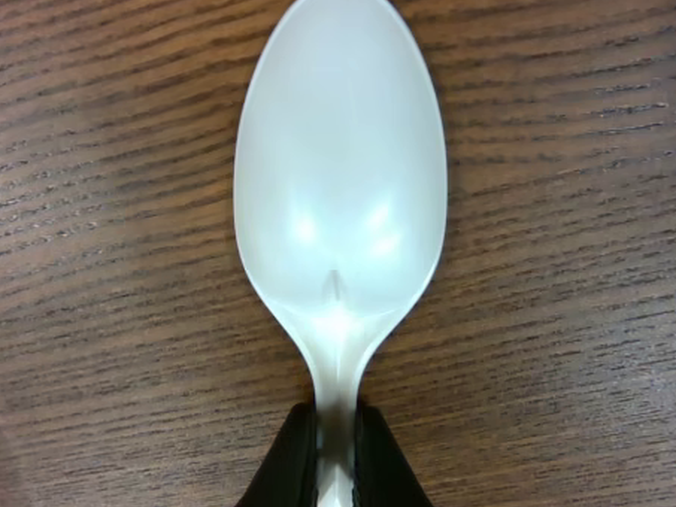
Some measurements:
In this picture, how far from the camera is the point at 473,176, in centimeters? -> 8.6 centimeters
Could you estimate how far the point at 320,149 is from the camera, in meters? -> 0.081 meters
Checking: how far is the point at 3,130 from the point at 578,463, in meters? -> 0.127 meters
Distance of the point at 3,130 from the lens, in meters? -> 0.085 meters
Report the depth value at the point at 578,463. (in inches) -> 3.9 inches
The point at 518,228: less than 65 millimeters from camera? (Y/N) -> N
